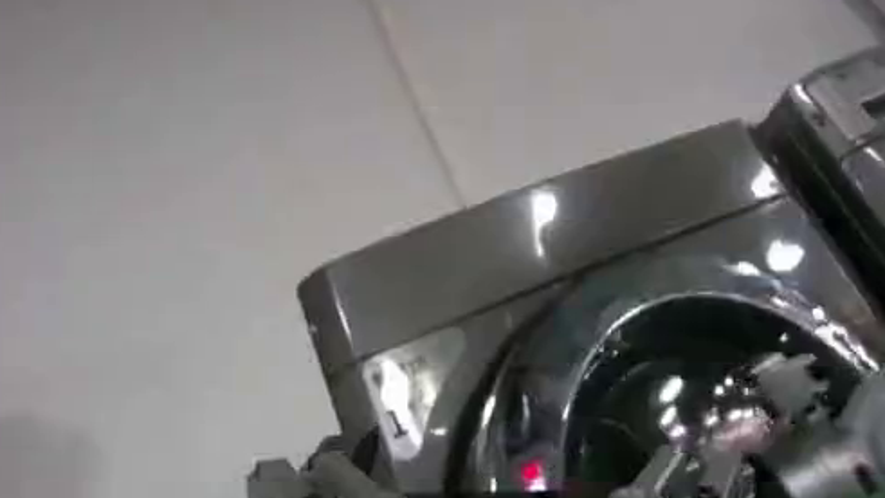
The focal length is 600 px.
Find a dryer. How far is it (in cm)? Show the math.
Location: (545, 334)
Opposite edges: (338, 413), (835, 253)
Size in pixels = sqrt((835 - 338)^2 + (413 - 253)^2) = 522 px
Real size: about 64.8 cm
Depth = focal length * real size / size in pixels = 600 * 64.8 / 522 = 74.5 cm
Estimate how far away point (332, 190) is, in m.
1.653
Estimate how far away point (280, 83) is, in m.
1.814
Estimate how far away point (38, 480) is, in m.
1.320
